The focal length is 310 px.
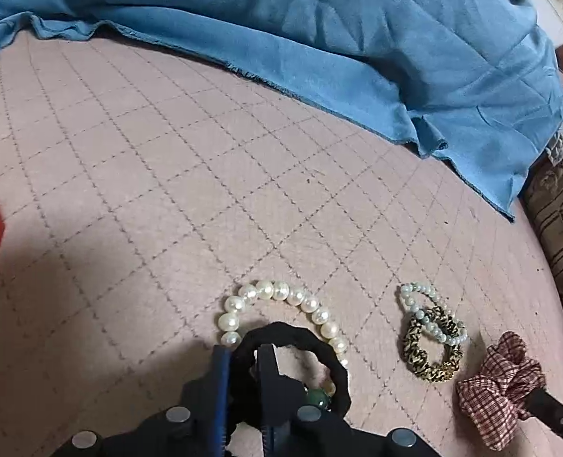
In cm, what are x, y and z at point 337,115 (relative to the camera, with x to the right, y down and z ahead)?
(6.0, -11.9, 30.2)

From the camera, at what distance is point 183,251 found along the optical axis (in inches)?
5.77

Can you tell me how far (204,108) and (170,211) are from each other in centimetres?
10.6

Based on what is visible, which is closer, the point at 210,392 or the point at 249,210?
the point at 210,392

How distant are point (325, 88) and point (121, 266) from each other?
0.279 meters

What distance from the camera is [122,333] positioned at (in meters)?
0.112

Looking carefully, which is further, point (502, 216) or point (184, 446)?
point (502, 216)

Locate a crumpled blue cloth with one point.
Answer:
(296, 16)

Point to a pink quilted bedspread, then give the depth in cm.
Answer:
(147,165), 16.8 cm

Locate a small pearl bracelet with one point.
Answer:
(421, 292)

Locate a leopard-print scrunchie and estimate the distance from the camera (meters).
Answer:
[431,365], 0.176 meters

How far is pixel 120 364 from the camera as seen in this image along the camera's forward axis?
0.341ft

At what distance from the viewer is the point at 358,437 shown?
0.066 m

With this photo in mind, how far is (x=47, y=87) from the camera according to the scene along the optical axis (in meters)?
0.174

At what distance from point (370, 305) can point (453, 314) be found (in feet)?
0.301

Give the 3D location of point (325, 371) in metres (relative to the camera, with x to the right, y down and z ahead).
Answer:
(0.024, 0.071, 0.142)

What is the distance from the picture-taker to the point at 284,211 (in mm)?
191

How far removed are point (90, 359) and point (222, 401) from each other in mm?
66

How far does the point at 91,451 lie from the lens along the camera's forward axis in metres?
0.049

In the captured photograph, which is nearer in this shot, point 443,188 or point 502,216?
point 443,188

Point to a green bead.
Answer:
(316, 397)

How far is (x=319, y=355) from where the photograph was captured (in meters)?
0.138

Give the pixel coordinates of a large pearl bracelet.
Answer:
[281, 296]
